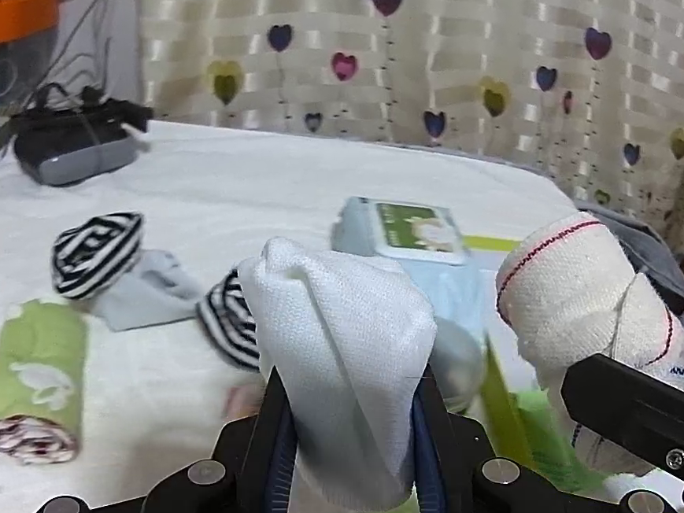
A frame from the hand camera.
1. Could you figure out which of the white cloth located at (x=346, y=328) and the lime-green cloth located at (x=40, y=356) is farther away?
It would be the lime-green cloth.
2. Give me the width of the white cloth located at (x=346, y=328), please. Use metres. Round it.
Approximately 0.03 metres.
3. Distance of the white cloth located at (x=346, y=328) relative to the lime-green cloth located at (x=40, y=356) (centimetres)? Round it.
I'd say 24 centimetres.
